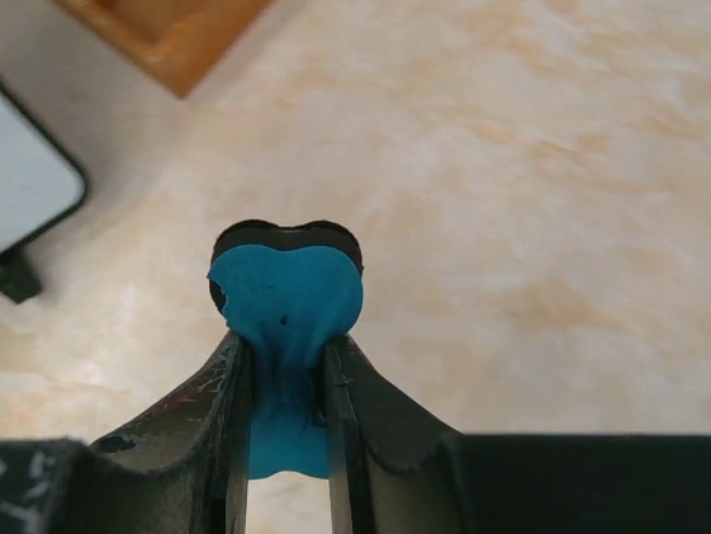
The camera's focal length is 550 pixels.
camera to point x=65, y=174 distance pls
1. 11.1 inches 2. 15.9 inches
1
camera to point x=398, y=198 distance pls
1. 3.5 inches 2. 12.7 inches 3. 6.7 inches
2
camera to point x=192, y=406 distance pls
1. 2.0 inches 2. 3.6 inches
2
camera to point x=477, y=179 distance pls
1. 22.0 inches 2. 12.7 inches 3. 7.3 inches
2
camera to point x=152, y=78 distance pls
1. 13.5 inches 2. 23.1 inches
1
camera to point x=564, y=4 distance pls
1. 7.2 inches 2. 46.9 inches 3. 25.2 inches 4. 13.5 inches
4
